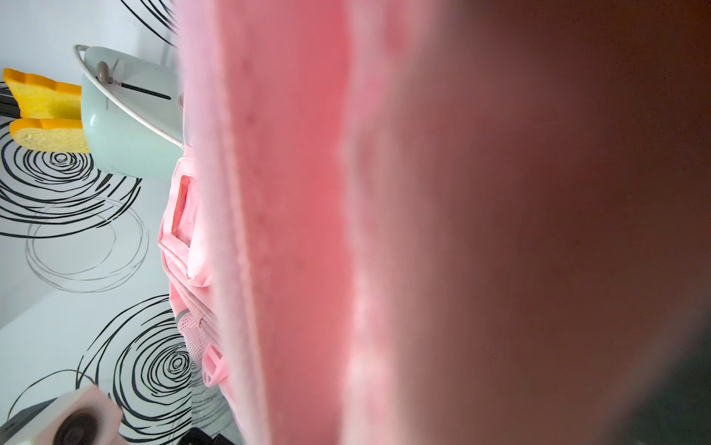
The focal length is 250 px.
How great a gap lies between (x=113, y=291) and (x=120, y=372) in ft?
0.43

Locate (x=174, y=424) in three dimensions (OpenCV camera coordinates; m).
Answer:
(-0.330, 0.351, 0.468)

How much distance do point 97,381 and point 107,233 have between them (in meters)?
0.23

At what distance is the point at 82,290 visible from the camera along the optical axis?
428 millimetres

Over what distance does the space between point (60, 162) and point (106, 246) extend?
153 millimetres

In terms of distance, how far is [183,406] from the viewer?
48.0cm

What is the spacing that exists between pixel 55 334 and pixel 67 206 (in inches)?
7.86

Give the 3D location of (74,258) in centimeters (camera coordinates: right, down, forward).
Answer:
(-47.8, 5.4, 43.2)

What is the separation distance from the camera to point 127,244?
18.50 inches

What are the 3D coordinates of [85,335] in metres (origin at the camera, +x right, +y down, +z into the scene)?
(-0.448, 0.175, 0.421)

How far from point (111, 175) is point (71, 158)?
57mm

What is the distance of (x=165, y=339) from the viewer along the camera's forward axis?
47.5 centimetres

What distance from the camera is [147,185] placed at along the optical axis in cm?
49.7

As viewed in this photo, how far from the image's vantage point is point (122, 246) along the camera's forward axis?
0.47m

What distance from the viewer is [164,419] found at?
1.512 ft

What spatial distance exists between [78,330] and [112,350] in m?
0.06

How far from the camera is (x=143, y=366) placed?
453 millimetres

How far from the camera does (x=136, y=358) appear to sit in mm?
450
